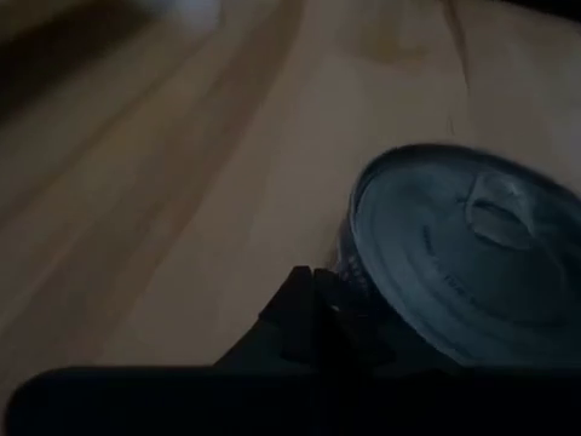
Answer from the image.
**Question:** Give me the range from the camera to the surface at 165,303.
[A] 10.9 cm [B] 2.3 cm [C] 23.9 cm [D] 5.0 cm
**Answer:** A

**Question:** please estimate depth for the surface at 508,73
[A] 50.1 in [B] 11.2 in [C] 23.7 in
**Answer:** B

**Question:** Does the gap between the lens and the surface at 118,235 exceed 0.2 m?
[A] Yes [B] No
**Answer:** B

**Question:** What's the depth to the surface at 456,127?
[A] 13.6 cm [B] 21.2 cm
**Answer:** B

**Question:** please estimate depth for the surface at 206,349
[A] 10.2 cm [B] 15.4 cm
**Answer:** A

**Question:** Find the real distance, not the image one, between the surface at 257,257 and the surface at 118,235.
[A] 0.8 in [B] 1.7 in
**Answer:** B

